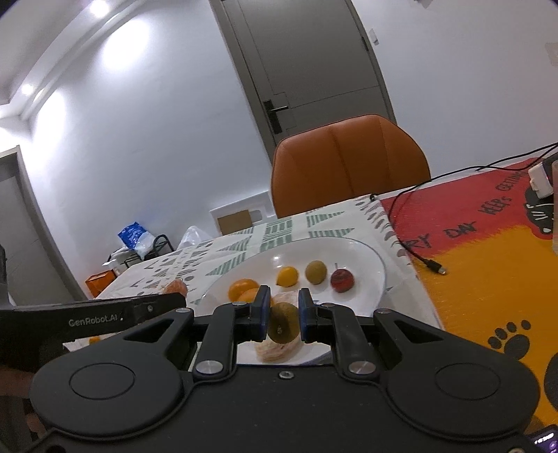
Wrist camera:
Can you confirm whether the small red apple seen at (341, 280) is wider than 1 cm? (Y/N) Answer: Y
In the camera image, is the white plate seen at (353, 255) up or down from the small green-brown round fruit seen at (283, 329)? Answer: up
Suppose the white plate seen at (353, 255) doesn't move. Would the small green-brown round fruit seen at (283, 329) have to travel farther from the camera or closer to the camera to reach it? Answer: farther
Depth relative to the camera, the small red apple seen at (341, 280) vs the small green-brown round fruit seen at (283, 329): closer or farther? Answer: farther
